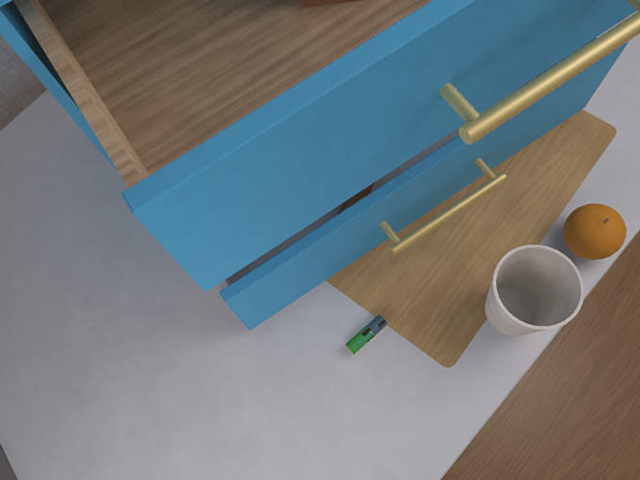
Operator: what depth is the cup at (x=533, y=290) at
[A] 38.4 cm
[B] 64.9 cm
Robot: B
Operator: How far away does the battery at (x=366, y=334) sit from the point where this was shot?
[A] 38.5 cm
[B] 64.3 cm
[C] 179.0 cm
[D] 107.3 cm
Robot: B
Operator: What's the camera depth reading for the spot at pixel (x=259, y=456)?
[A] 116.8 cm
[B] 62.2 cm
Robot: B
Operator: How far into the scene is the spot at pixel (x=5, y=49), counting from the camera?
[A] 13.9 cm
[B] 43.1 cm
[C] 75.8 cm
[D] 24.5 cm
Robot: C
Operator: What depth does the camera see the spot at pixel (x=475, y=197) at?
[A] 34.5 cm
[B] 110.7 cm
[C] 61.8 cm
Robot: C
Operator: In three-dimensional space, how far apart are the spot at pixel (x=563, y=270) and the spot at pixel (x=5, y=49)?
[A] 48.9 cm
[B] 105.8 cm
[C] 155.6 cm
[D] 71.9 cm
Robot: D
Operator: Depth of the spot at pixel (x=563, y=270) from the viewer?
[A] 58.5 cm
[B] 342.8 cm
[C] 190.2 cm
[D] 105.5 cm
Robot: A
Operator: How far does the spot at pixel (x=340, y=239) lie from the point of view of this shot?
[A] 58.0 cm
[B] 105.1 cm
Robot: A
